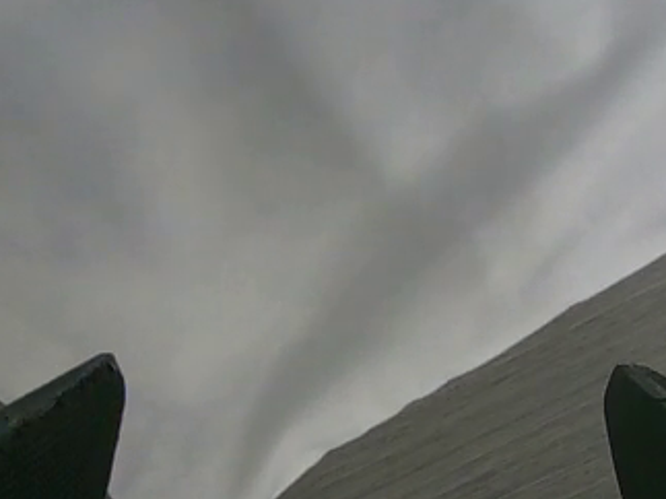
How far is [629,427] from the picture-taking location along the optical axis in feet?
0.43

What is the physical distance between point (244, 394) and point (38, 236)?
6.4 cm

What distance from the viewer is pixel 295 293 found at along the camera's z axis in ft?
0.61

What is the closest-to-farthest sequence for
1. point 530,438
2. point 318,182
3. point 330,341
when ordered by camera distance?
point 318,182 → point 330,341 → point 530,438

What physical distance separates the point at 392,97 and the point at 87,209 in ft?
0.22

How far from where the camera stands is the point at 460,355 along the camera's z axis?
0.643 feet

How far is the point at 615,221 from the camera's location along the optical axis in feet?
0.59

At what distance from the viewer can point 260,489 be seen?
0.20 metres

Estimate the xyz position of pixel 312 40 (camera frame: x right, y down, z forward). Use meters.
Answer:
(-0.004, -0.039, 0.151)

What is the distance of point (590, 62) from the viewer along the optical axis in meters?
0.16

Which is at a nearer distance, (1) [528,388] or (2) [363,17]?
(2) [363,17]

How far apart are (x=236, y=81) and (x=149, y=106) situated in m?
0.02

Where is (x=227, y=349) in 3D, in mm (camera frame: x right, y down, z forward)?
(-25, 24, 195)

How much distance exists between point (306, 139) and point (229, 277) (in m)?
0.04

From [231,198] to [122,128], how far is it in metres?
0.03

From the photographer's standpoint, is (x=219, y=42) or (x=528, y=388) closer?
(x=219, y=42)

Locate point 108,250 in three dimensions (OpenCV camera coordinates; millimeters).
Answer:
(-48, 0, 176)

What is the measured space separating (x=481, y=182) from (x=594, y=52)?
0.115 ft

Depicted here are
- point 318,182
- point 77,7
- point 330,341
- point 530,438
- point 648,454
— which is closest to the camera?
point 648,454

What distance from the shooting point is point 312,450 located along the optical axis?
0.20m

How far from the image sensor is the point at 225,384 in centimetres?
20.2

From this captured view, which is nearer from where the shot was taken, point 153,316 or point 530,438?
point 153,316

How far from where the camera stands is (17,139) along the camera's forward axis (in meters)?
0.16
